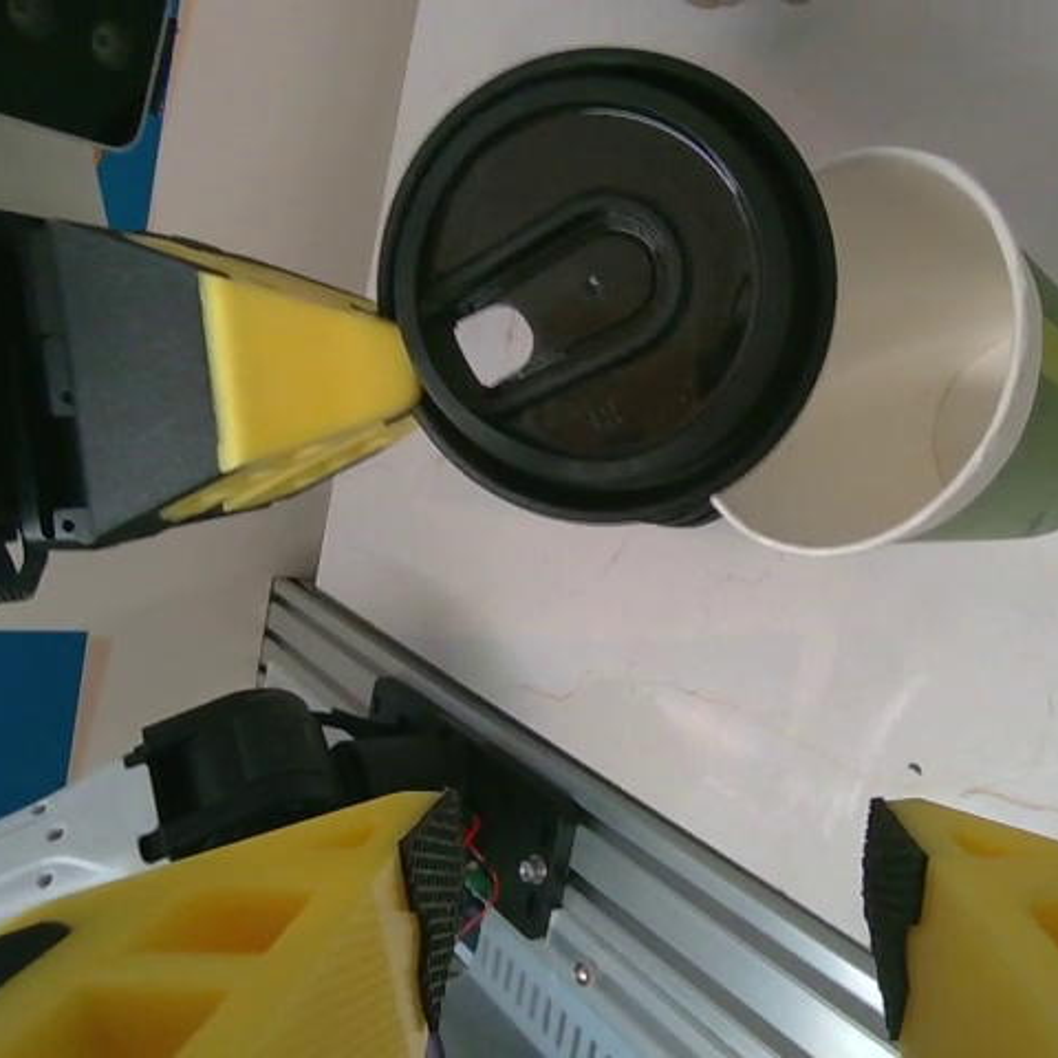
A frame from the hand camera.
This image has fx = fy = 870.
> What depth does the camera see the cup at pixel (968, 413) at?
about 276 millimeters
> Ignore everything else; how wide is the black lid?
about 85 millimeters
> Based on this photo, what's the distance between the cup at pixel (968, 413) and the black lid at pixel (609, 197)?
about 165 millimeters
